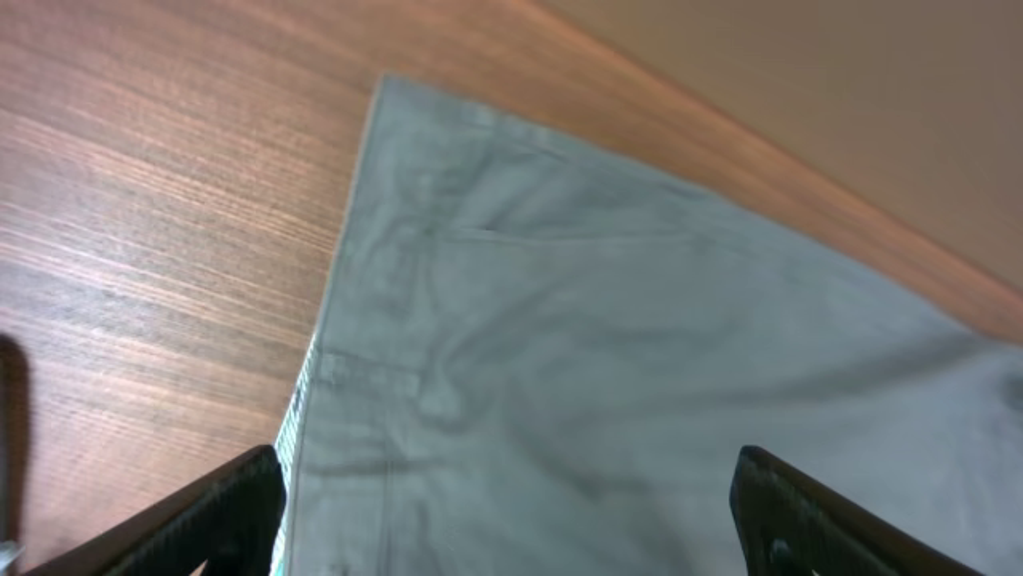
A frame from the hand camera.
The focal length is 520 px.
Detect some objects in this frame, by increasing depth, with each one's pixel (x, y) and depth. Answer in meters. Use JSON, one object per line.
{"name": "dark brown object", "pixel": [175, 175], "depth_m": 0.216}
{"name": "gray cloth", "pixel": [536, 349], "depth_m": 0.253}

